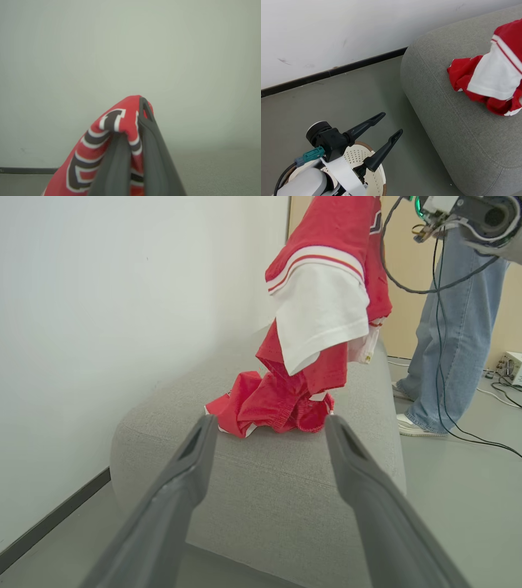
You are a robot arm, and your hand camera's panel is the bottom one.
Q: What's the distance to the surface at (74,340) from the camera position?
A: about 689 millimetres
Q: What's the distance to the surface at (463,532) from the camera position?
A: about 722 millimetres
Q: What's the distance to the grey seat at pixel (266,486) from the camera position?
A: about 449 millimetres
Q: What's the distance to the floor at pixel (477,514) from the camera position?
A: about 775 millimetres
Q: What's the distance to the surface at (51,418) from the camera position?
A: about 677 millimetres
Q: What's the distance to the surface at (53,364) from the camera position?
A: about 657 millimetres
